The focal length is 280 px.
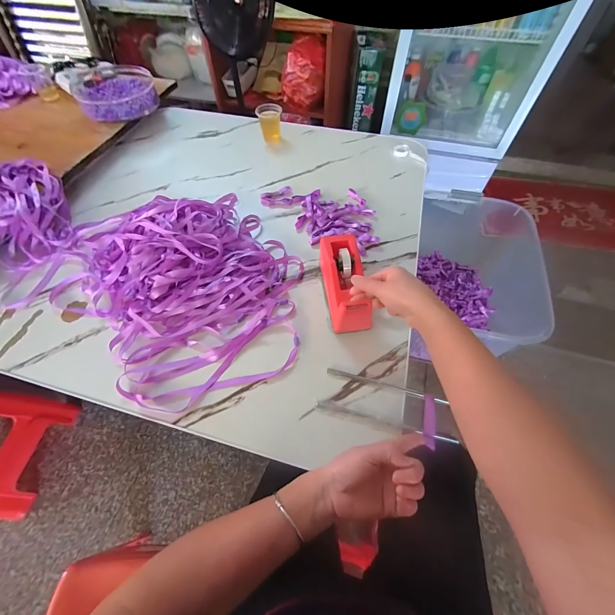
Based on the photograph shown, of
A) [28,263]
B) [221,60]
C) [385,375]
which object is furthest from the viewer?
[221,60]

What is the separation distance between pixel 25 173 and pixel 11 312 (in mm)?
330

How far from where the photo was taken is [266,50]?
5.111 ft

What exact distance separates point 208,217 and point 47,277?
1.037 ft

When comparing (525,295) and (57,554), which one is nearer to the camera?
(525,295)

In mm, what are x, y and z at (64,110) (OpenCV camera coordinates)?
(-732, -593, 836)

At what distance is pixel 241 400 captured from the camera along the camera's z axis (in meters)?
0.389

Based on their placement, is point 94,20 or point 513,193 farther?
point 513,193

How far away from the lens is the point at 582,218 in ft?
5.726

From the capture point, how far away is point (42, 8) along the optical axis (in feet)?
5.317

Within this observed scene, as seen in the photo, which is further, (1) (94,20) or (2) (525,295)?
(1) (94,20)

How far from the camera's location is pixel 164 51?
1760 millimetres

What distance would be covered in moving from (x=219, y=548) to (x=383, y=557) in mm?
345

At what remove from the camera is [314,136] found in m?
0.758

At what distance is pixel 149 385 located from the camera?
15.70 inches

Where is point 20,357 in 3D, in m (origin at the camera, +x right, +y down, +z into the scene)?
(-0.446, 0.078, 0.431)

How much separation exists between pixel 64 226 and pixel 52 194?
71 millimetres

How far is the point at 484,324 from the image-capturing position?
837mm

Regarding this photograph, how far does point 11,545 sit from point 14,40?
8.365 ft

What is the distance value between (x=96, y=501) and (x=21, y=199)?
96.8 centimetres

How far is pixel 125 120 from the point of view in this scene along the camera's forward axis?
0.742 meters

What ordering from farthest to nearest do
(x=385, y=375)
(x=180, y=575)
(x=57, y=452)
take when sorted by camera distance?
(x=57, y=452) → (x=385, y=375) → (x=180, y=575)

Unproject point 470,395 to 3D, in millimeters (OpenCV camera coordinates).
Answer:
(161, 86, 273)
